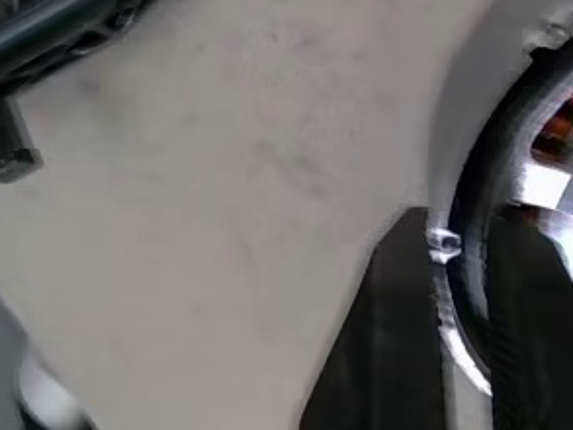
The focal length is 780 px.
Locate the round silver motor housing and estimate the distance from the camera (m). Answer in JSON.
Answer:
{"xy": [523, 67], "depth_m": 0.097}

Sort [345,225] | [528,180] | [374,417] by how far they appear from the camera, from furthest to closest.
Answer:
[345,225] > [528,180] > [374,417]

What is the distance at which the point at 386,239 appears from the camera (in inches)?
3.35

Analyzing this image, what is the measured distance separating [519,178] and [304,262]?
4.82 inches

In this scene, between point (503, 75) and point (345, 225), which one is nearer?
point (503, 75)

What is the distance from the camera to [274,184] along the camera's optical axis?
21.2cm

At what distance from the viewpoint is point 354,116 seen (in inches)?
7.65

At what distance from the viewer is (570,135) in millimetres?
96

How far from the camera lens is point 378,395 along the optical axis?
6.7 centimetres

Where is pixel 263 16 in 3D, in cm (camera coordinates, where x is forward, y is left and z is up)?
(20.1, 0.6, 5.2)

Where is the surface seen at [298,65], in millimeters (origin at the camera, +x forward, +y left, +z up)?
(199, -3, 39)

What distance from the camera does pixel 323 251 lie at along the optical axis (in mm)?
209

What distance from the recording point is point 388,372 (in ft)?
0.23

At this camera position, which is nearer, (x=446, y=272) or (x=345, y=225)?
(x=446, y=272)

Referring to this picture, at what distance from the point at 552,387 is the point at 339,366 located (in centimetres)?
1.9

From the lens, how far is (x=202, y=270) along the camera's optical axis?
0.23m

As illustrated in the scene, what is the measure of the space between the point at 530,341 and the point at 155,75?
17.1 centimetres

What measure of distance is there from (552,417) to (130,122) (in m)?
0.18
